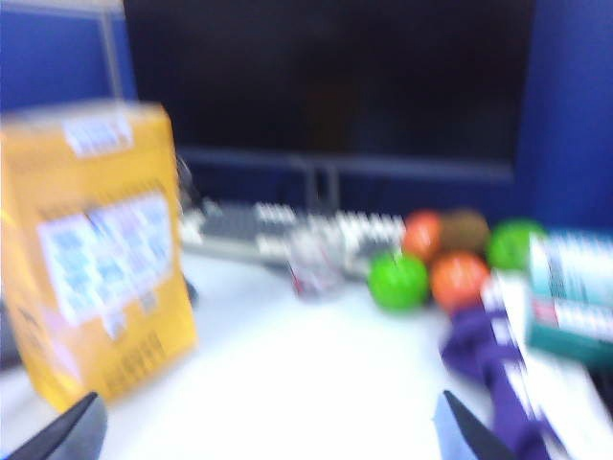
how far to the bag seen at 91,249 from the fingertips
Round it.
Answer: Approximately 0.33 m
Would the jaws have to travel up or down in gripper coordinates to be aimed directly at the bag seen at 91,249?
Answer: Down
